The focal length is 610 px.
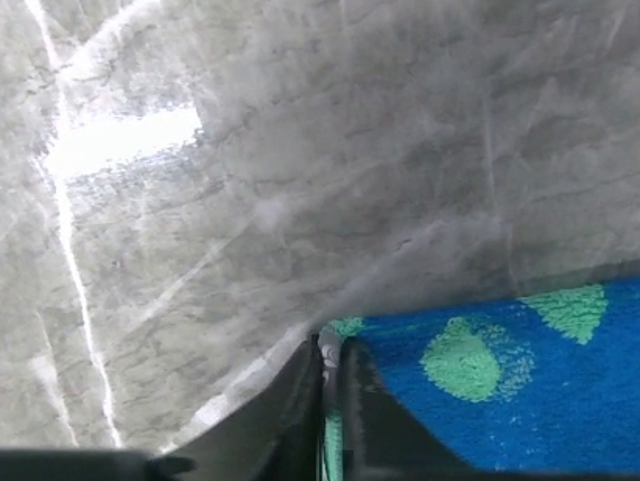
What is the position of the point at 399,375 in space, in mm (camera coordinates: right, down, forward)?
(20, 33, 147)

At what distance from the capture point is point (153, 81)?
0.369ft

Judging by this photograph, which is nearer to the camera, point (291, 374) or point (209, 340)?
point (291, 374)

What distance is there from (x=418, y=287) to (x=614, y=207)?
4.6 cm

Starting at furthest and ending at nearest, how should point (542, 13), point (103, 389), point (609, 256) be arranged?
1. point (103, 389)
2. point (609, 256)
3. point (542, 13)

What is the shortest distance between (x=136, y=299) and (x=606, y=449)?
131 millimetres

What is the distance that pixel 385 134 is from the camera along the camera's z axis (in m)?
0.12

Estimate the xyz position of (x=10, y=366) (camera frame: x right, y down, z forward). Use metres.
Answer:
(-0.076, 0.031, 0.151)

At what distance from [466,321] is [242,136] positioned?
2.65 inches

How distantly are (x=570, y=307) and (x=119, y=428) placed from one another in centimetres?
12.2

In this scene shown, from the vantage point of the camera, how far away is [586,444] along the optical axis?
0.16m

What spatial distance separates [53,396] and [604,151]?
143 mm

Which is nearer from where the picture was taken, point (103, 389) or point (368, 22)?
point (368, 22)

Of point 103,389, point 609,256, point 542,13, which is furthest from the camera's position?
point 103,389

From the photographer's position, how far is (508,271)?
5.46 inches

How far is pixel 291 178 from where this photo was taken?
0.12 m

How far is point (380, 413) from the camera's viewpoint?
0.309ft

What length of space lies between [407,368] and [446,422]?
0.02m

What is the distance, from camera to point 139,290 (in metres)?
0.14

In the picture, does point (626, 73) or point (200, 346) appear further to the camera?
point (200, 346)

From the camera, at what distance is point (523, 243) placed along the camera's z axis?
134 millimetres

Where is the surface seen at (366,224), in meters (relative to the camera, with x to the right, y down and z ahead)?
(0.010, -0.003, 0.131)

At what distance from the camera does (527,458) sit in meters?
0.16
